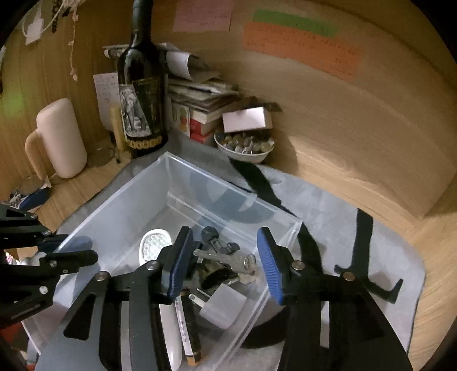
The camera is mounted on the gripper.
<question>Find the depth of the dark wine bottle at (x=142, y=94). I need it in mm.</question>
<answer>198mm</answer>
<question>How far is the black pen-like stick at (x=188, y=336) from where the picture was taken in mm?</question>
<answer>108mm</answer>
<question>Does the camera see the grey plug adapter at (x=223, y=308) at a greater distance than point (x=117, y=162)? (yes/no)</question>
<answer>No</answer>
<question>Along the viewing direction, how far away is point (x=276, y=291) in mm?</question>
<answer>68mm</answer>
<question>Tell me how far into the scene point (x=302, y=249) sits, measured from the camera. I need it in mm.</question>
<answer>211mm</answer>
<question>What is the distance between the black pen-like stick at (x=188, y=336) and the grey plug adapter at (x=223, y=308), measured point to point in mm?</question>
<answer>42mm</answer>
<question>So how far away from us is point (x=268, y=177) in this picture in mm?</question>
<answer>289mm</answer>
